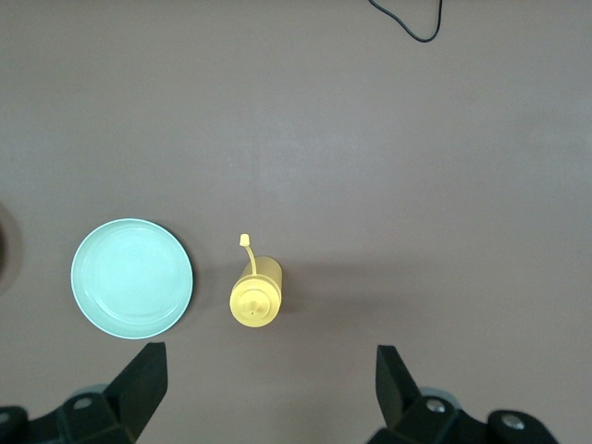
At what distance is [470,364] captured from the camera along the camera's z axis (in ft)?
2.00

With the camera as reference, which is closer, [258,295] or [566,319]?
[258,295]

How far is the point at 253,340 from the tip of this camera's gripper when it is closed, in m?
0.47

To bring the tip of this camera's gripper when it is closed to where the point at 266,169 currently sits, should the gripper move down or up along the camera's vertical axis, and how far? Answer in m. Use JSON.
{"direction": "up", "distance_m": 0.148}

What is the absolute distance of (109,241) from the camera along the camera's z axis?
0.58 m

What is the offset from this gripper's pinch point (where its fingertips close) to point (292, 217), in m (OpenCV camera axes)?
(0.001, -0.069, 0.430)

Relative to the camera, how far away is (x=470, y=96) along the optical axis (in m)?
0.58

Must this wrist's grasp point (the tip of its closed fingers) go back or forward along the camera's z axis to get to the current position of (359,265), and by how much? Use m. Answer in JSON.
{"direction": "forward", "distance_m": 0.434}

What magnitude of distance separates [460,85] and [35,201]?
2.388 ft

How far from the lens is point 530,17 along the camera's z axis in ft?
1.87

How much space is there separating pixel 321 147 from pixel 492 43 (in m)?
0.32

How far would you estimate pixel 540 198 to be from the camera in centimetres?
59.1

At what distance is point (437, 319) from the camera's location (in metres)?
0.60

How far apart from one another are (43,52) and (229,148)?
33.9 cm

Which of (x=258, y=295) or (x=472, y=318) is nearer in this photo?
(x=258, y=295)

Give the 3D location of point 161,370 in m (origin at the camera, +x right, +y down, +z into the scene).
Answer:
(-0.056, 0.060, 0.144)

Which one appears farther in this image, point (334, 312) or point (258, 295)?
point (334, 312)

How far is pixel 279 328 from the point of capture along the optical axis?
1.989 ft

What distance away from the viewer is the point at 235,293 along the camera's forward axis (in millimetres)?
434

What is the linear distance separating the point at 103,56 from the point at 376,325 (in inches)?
24.90

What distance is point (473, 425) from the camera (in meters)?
0.10

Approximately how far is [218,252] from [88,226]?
0.22m

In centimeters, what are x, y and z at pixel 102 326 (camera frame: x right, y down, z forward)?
(-32.2, 16.8, 58.3)

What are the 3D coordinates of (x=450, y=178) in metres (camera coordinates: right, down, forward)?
(0.250, -0.075, 0.588)

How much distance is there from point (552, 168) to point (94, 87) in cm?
76.6
